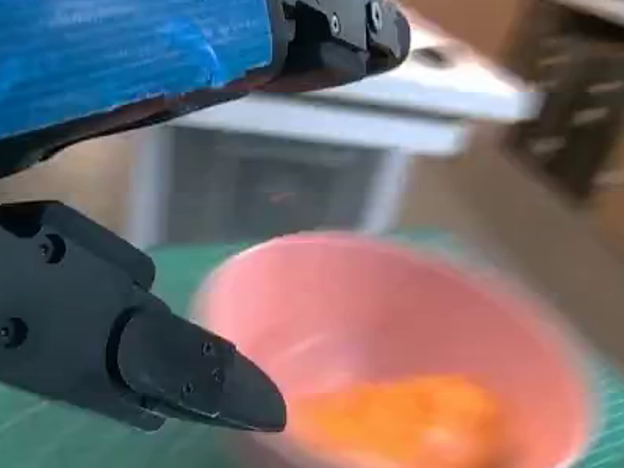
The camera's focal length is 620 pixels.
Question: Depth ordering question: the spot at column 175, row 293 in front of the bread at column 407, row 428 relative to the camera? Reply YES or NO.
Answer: NO

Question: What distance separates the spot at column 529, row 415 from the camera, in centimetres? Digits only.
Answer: 31.1

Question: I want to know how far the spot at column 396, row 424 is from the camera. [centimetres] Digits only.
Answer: 29.8

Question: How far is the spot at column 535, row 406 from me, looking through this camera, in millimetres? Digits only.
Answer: 312

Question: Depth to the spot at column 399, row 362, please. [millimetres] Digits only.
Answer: 366

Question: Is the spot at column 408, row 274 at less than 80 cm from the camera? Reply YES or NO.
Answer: YES

